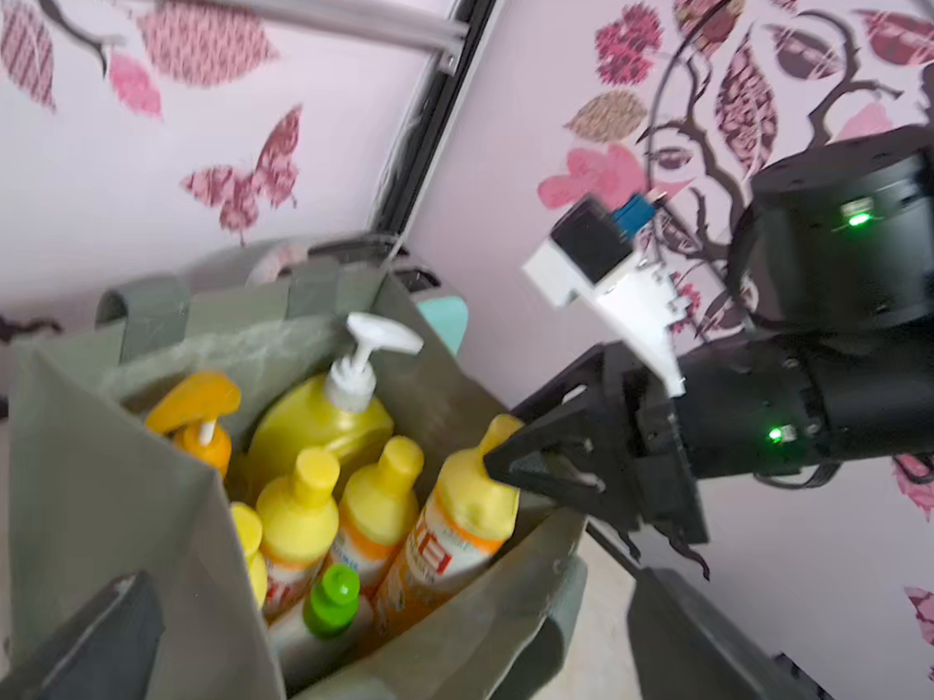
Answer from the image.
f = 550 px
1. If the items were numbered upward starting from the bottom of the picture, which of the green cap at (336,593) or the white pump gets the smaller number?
The green cap
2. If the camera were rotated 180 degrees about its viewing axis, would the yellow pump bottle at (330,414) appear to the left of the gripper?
No
